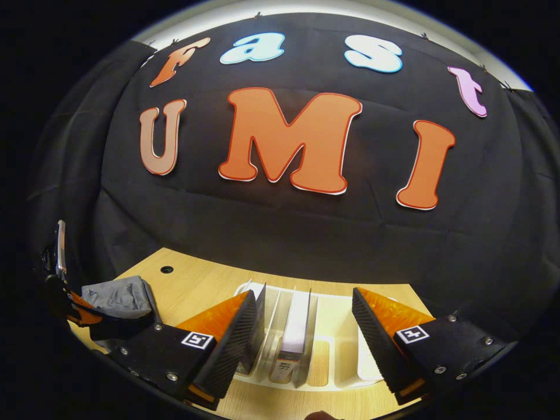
How far does the spot at pixel (366, 213) sit from the spot at pixel (270, 231) in millimetres? 302 millimeters.
Would you say the spot at pixel (366, 213) lies more than 400 millimeters from where the camera is? Write 1 for yes and 0 for no. 1
Tell me how far into the scene the spot at pixel (346, 127) sits, measured from the camera. Report lengths in millimetres. 419 millimeters.
how far between the spot at pixel (346, 127) and the spot at pixel (198, 197)
Report lengths in millimetres. 523 millimeters.
Find the depth of the spot at pixel (169, 118). Report lengths in millimetres. 498 millimeters.
Would you say the spot at pixel (270, 231) sits under 280 millimeters away from the camera? Write 1 for yes and 0 for no. 0
Work out how far the spot at pixel (347, 256) is from the camera's viewpoint. Report lengths in millimetres. 574 millimeters.
